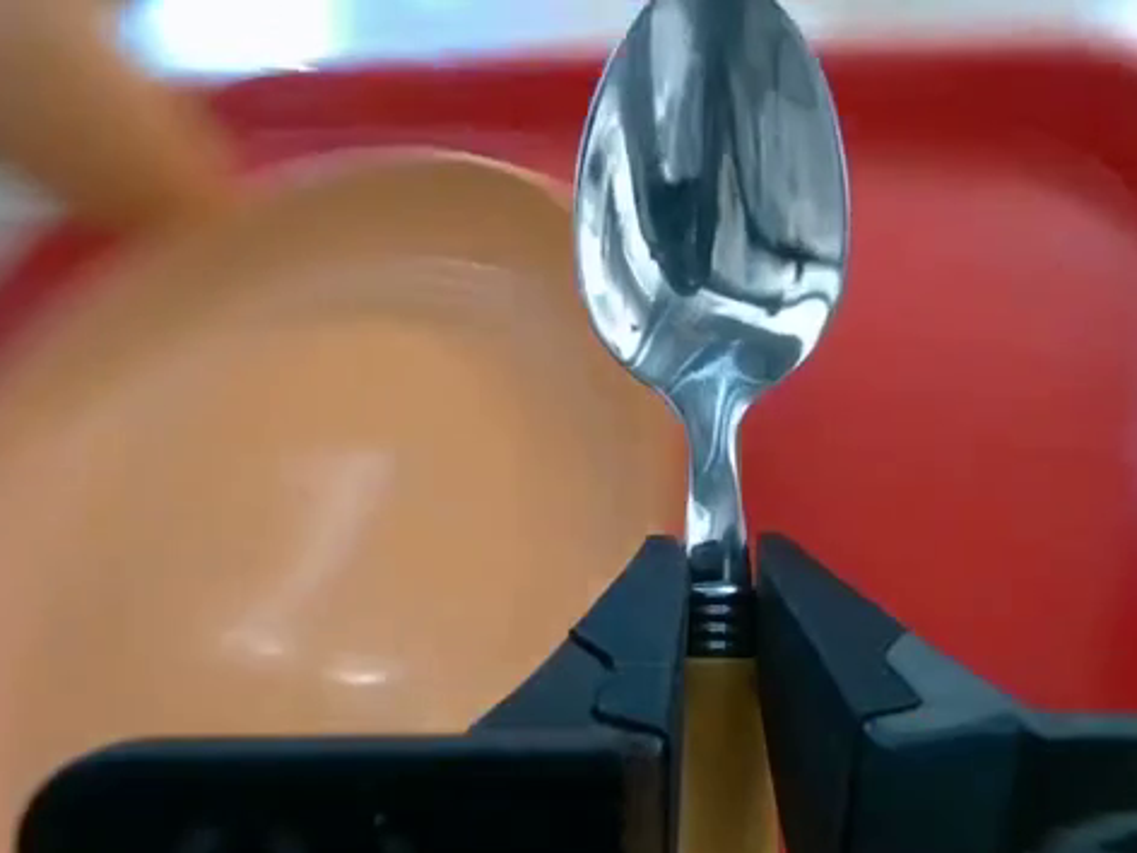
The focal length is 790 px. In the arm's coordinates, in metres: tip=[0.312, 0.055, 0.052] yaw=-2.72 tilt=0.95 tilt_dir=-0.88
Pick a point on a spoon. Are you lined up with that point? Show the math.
Spoon: pixel (711, 193)
Spot straight below the gripper: (716, 570)
Offset right in the picture ≈ 0.009 m
Offset up in the picture ≈ 0.043 m
Picture right, in the arm's axes = (cos(yaw), sin(yaw)) = (cos(-2.72), sin(-2.72)) = (-0.912, -0.409)
Picture up, in the arm's axes = (-sin(yaw), cos(yaw)) = (0.409, -0.912)
Move = offset right × picture right + offset up × picture up = 0.009 × (-0.912, -0.409) + 0.043 × (0.409, -0.912) = (0.009, -0.043) m
Target = tip + move = (0.312, 0.055) + (0.009, -0.043) = (0.321, 0.012) m
Length of the move = √(0.009² + (-0.043)²) = 0.044 m
Lined up (within 0.02 m)? 0.044 ≥ 0.02, so no
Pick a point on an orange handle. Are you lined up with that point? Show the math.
Orange handle: pixel (726, 767)
Spot straight below the gripper: (716, 570)
Offset right in the picture ≈ 0.002 m
Offset up in the picture ≈ -0.026 m
Picture right, in the arm's axes = (cos(yaw), sin(yaw)) = (cos(-2.72), sin(-2.72)) = (-0.912, -0.409)
Picture up, in the arm's axes = (-sin(yaw), cos(yaw)) = (0.409, -0.912)
Move = offset right × picture right + offset up × picture up = 0.002 × (-0.912, -0.409) + (-0.026) × (0.409, -0.912) = (-0.012, 0.023) m
Target = tip + move = (0.312, 0.055) + (-0.012, 0.023) = (0.300, 0.078) m
Length of the move = √((-0.012)² + 0.023²) = 0.026 m
Lined up (within 0.02 m)? 0.026 ≥ 0.02, so no
